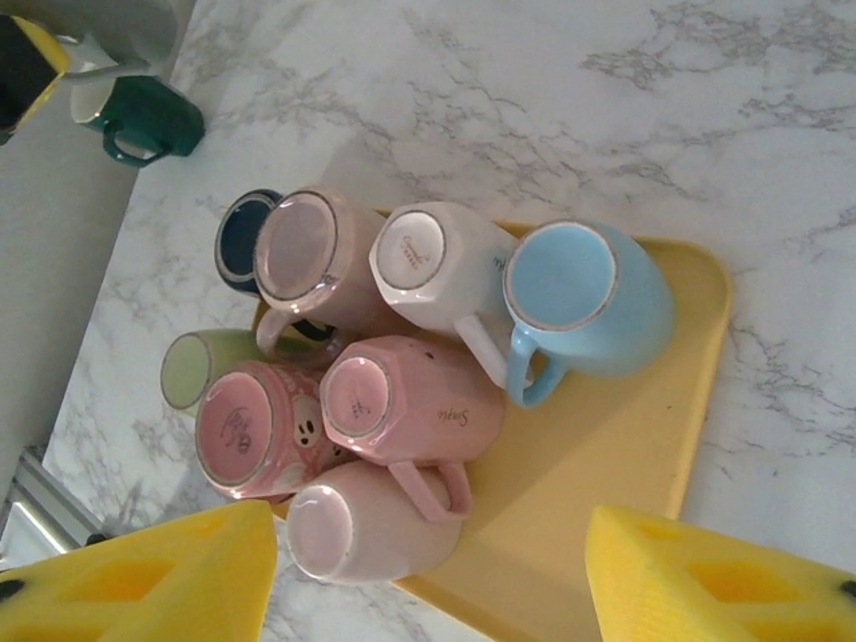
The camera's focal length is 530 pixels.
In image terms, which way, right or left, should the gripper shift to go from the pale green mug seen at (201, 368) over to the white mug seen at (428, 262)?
Right
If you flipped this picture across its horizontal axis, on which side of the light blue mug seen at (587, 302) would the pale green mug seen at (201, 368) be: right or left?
Left
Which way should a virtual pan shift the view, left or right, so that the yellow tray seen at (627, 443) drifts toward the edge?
Left
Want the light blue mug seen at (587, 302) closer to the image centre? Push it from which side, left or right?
Right
